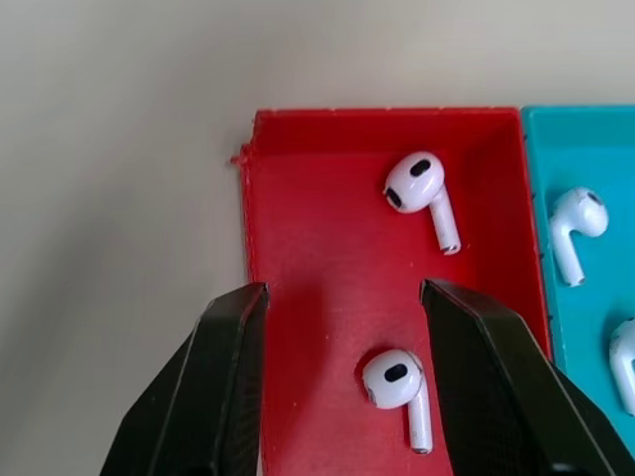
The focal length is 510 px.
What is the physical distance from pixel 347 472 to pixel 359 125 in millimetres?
107

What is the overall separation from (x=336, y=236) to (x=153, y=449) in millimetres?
114

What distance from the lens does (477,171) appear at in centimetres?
16.8

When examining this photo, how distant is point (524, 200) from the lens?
0.486 feet

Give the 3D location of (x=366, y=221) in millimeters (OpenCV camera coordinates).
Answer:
(16, -6, 169)

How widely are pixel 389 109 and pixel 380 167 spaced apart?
3.2 cm

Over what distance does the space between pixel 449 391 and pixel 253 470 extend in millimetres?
35

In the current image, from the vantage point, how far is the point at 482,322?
7.4cm

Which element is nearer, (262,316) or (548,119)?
(262,316)

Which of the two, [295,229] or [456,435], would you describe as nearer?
[456,435]

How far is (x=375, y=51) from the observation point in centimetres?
18.4

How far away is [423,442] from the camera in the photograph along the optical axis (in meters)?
0.155

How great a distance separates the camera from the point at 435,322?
0.094 meters

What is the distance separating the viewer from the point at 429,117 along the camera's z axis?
0.477ft

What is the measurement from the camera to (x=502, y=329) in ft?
0.236

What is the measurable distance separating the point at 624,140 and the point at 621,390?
0.090 meters

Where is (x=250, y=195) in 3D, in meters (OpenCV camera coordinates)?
(-0.021, -0.013, 0.159)

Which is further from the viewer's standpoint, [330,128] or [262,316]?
[330,128]

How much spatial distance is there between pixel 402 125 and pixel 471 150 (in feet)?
0.113

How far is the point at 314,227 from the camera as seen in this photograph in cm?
16.5

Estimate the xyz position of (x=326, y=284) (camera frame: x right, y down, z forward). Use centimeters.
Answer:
(0.3, 1.5, 16.4)
